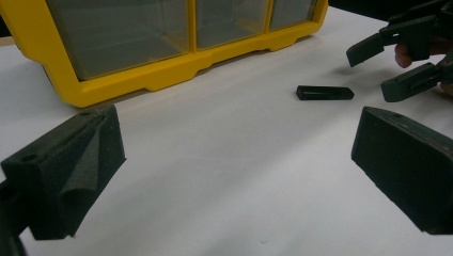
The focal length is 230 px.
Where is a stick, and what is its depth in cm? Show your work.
Position in the image: (325, 93)
Endpoints: (296, 92), (353, 92)
Apparent size = 353 - 296 = 57 px
Actual size ≈ 6.4 cm
Distance = focal length * actual size / apparent size = 230 * 6.4 / 57 = 25.8 cm
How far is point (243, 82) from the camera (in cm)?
27.1
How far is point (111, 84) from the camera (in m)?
0.208
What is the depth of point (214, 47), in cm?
27.7
